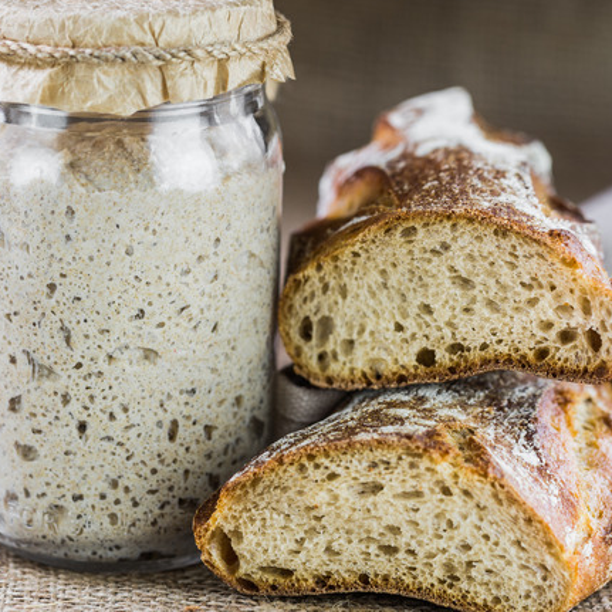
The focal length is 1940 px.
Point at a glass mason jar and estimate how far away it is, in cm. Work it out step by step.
Pixel: (77, 315)
Edge pixels: (60, 111), (94, 567)
Size in pixels = √((94 − 60)² + (567 − 111)²) = 457 px
True size ≈ 11.4 cm
Depth = focal length × true size ÷ size in pixels = 1940 × 11.4 ÷ 457 = 48.4 cm
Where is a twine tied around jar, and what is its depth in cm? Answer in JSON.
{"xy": [112, 51], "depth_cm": 44.7}
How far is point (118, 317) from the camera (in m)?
0.47
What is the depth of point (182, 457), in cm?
49.1
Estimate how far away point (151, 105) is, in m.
0.45
